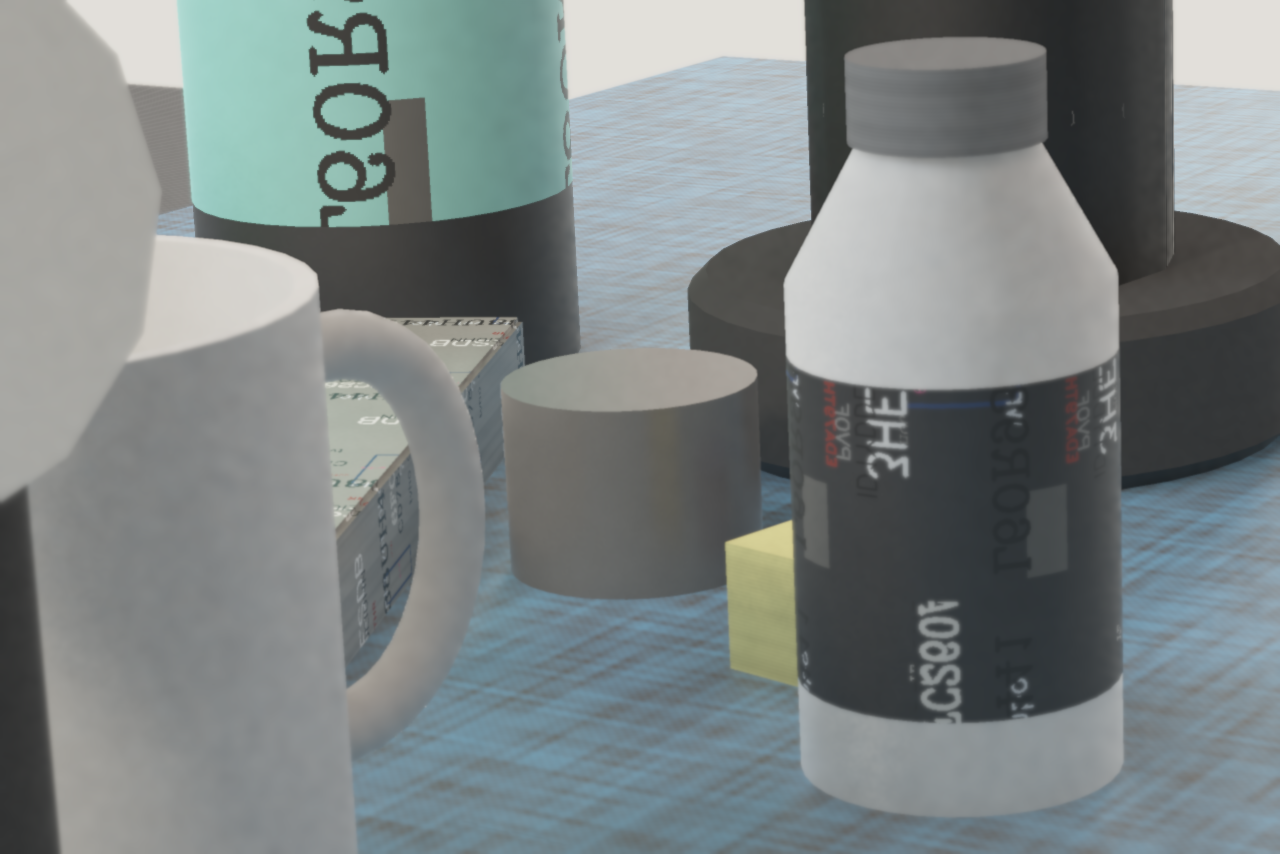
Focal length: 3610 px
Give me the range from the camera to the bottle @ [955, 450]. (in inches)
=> 20.8
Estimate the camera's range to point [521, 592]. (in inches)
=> 26.1
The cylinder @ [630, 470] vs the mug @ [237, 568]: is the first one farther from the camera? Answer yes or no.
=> Yes
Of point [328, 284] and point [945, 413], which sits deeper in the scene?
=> point [328, 284]
